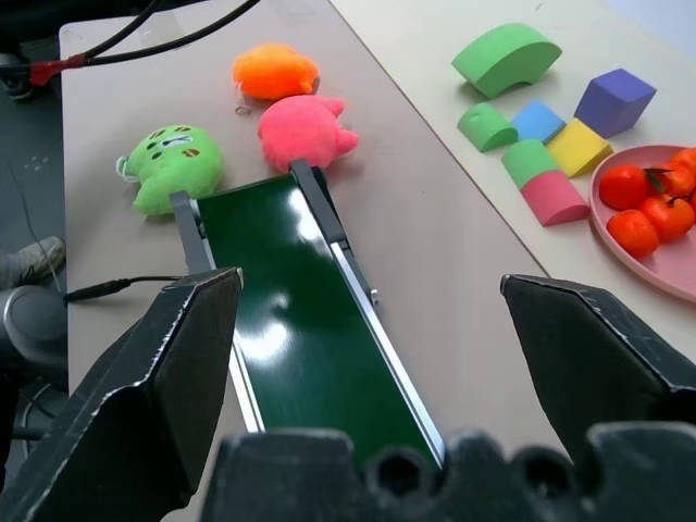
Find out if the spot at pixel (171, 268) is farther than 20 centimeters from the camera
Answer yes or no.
yes
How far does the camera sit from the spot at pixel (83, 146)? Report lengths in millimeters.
460 millimeters
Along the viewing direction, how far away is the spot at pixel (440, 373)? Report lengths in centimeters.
31.3 centimeters
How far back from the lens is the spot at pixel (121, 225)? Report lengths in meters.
0.395 meters
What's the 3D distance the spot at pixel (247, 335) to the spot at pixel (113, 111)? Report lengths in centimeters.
37.7 centimeters
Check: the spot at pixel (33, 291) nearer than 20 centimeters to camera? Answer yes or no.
no
